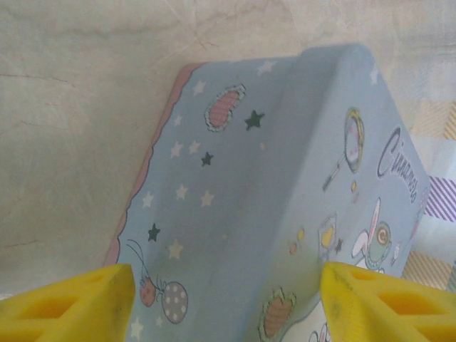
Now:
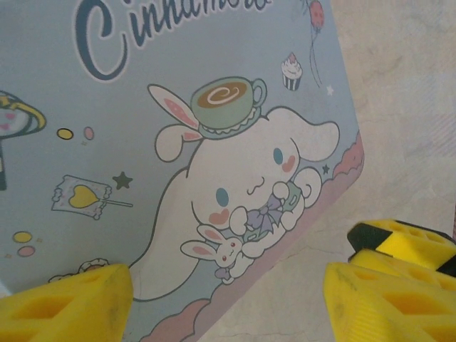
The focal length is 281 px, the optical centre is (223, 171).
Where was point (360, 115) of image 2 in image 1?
hidden
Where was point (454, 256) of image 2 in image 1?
out of view
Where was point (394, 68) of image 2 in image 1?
hidden
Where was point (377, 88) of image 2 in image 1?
hidden
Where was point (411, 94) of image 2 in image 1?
hidden
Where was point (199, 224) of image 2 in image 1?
hidden
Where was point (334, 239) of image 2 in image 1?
hidden
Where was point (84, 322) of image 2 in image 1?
on the gripper
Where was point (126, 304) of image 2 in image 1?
on the gripper
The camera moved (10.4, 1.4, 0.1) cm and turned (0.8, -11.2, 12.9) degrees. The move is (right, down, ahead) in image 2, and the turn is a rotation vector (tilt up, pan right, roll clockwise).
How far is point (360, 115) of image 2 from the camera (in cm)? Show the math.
In image 1: hidden, so can't triangulate
Depth ≈ 30.0 cm
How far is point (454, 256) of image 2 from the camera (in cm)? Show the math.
In image 1: out of view, so can't triangulate
Depth ≈ 17.3 cm
